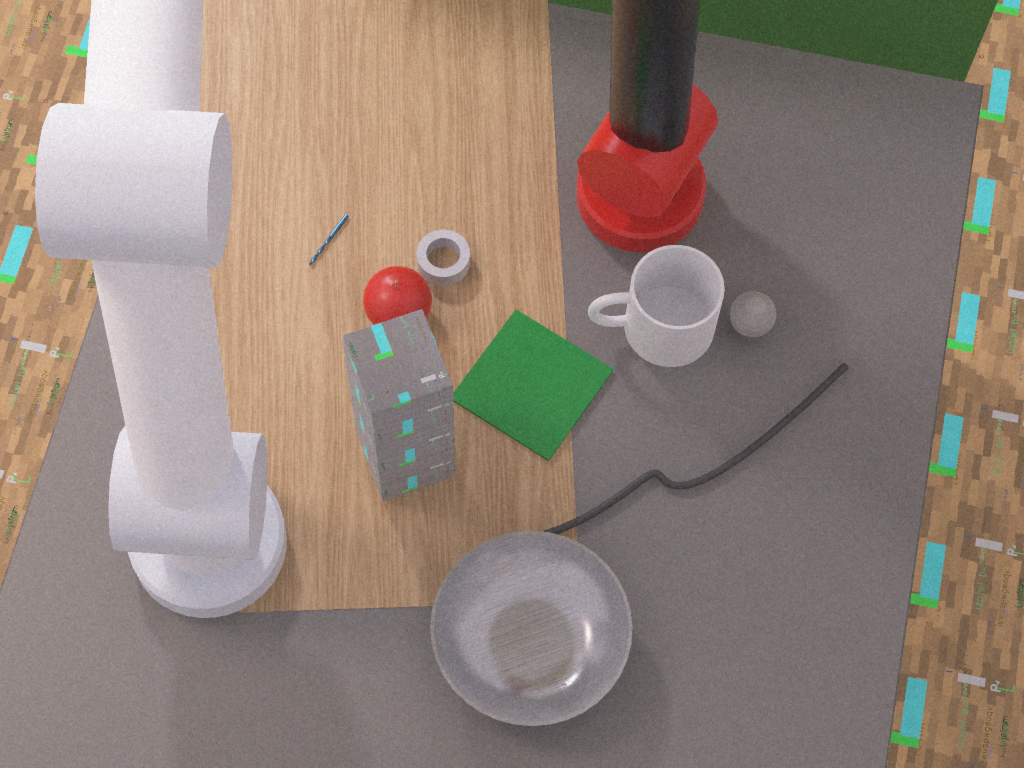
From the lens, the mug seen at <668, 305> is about 1.88 meters away.
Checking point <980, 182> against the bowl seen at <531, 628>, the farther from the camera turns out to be point <980, 182>.
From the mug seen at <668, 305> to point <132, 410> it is 0.57 meters.
